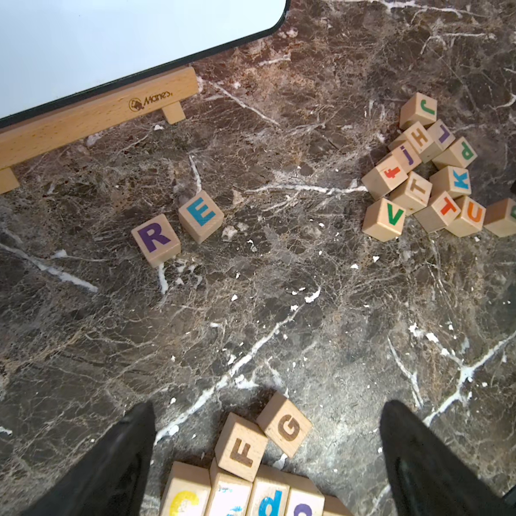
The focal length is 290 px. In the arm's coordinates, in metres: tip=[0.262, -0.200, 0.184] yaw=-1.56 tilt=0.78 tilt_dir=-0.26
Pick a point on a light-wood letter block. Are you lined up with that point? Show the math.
Light-wood letter block: pixel (243, 441)
Spot straight below the gripper: (214, 366)
Gap right in the image ≈ 0.020 m
Gap up in the image ≈ -0.048 m
Image right, in the arm's axes = (cos(yaw), sin(yaw)) = (cos(-1.56), sin(-1.56)) = (0.011, -1.000)
Image up, in the arm's axes = (-sin(yaw), cos(yaw)) = (1.000, 0.011)
Move = gap right × image right + gap up × image up = 0.020 × (0.011, -1.000) + (-0.048) × (1.000, 0.011) = (-0.048, -0.021) m
Target = tip + move = (0.262, -0.200) + (-0.048, -0.021) = (0.214, -0.221) m
Distance to move = √((-0.048)² + (-0.021)²) = 0.052 m
Lined up (within 0.02 m)? 0.052 ≥ 0.02, so no
